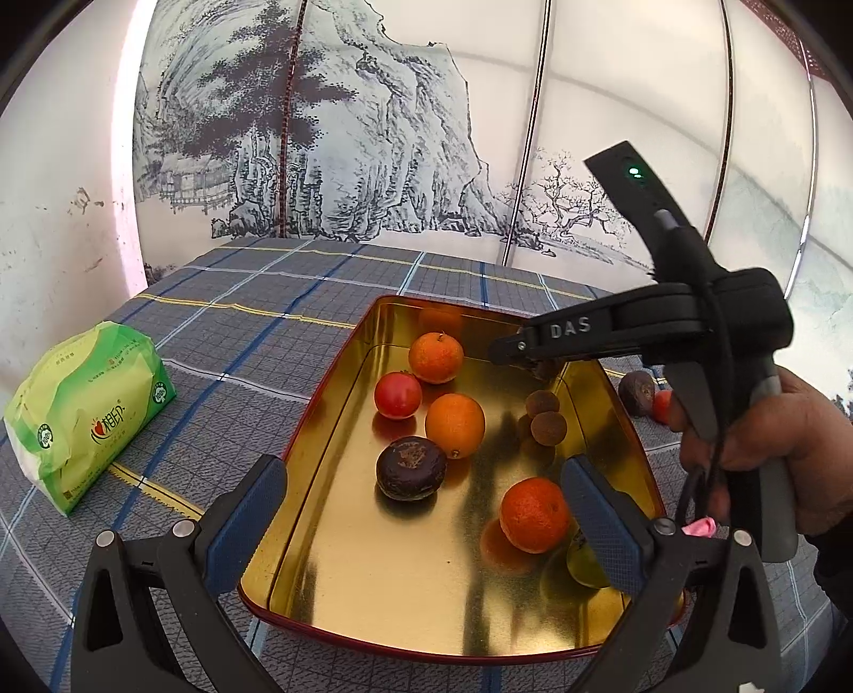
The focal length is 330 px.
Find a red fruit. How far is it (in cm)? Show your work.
Location: (398, 393)
Edge pixels: (373, 395), (421, 395)
Apparent size = 421 − 373 = 48 px
True size ≈ 3.0 cm
Depth = focal length × true size ÷ apparent size = 330 × 3.0 ÷ 48 = 20.6 cm
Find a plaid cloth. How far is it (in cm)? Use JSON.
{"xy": [247, 328], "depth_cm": 28.4}
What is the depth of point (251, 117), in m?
0.471
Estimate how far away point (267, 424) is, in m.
0.195
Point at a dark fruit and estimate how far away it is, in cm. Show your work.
Location: (413, 465)
Edge pixels: (376, 468), (445, 468)
Apparent size = 445 − 376 = 69 px
True size ≈ 3.5 cm
Depth = focal length × true size ÷ apparent size = 330 × 3.5 ÷ 69 = 16.7 cm
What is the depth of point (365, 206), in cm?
61.3
